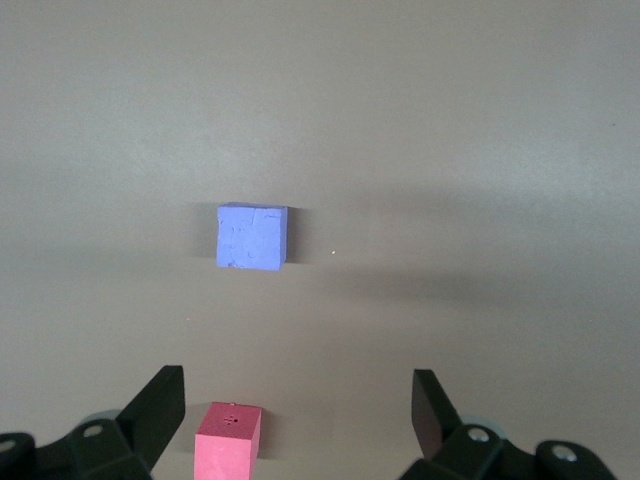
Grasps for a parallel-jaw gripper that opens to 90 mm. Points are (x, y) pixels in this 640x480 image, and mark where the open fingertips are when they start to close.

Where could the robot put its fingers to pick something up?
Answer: [[215, 231], [294, 236]]

